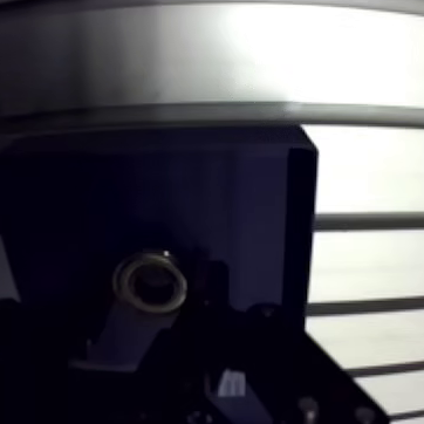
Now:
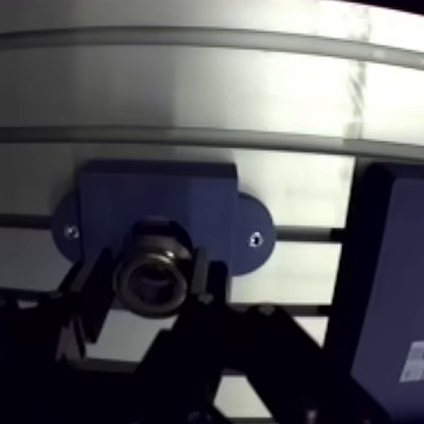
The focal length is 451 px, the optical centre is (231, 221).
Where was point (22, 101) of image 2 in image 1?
out of view
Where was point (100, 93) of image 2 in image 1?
out of view
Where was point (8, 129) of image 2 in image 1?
out of view
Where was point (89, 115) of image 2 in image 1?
out of view
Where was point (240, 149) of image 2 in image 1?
out of view
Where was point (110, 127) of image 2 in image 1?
out of view
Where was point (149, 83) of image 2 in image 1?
out of view
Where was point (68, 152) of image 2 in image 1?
out of view
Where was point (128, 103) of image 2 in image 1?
out of view
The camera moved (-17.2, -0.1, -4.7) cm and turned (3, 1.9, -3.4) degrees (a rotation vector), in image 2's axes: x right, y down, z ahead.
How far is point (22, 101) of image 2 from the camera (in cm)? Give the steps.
Match in image 1: out of view, so can't triangulate
Estimated depth ≈ 20.7 cm
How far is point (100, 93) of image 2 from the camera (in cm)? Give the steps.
Match in image 1: out of view, so can't triangulate
Estimated depth ≈ 20.8 cm
